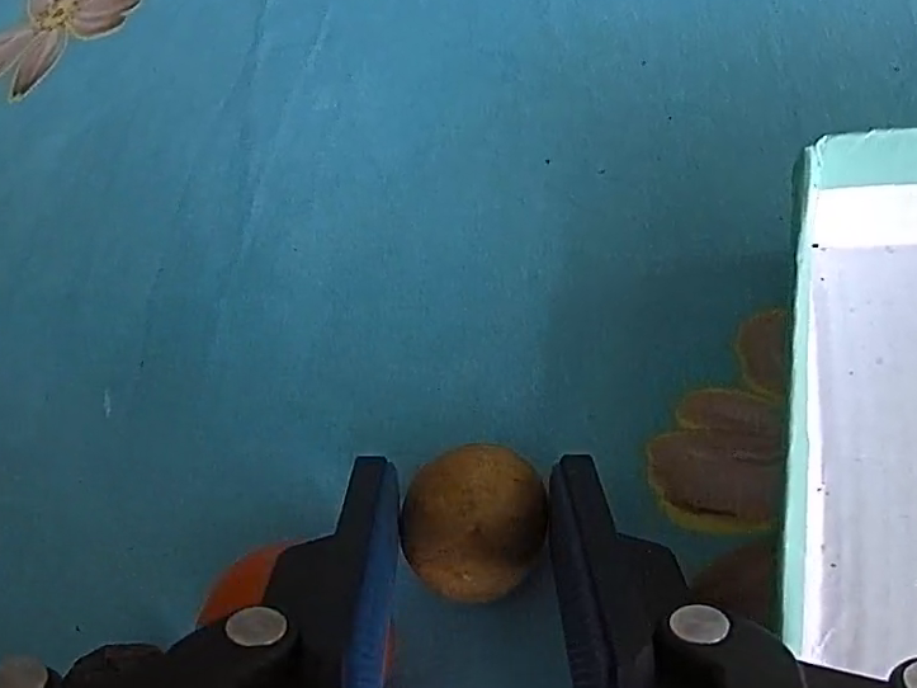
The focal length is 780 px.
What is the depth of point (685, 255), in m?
0.150
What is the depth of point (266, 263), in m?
0.179
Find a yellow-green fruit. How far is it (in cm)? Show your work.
Position in the image: (471, 527)
Edges: (473, 444), (473, 602)
Size in pixels = 602 - 444 = 158 px
Physical size ~ 2.6 cm
Depth = focal length * physical size / size in pixels = 780 * 2.6 / 158 = 12.8 cm
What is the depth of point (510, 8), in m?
0.196
